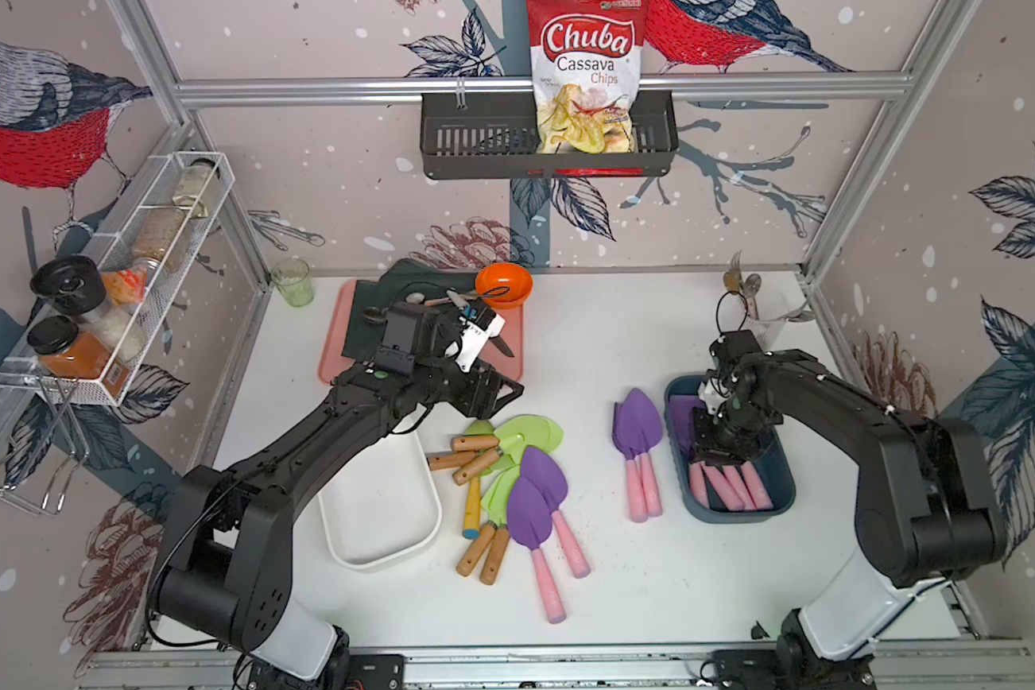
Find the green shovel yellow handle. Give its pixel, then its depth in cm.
(470, 528), 84.9 cm
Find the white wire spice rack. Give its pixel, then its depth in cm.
(98, 358), 64.2 cm
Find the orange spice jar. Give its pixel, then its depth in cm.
(63, 348), 60.2 cm
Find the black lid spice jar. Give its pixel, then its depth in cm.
(73, 284), 62.9 cm
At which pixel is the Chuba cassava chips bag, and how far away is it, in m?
(584, 48), 0.833 m
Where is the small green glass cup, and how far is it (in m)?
(292, 275), 1.180 m
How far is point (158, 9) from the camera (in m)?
0.866
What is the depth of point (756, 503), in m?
0.879
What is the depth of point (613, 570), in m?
0.844
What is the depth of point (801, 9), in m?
0.887
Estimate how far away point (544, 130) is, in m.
0.893
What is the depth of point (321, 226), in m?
1.203
